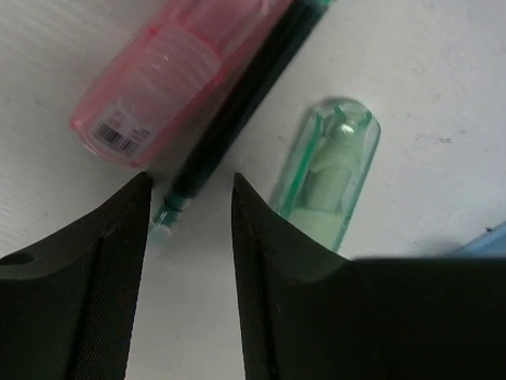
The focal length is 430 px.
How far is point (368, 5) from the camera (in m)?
0.114
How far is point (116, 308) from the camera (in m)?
0.094
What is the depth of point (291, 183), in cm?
14.2
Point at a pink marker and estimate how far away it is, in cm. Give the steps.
Location: (211, 26)
Edge pixels: (166, 3), (238, 68)
Apparent size = sqrt((238 - 166)^2 + (68 - 3)^2) = 97 px
Real size ≈ 2.7 cm
Distance from the camera = focal length * real size / apparent size = 430 * 2.7 / 97 = 12.0 cm
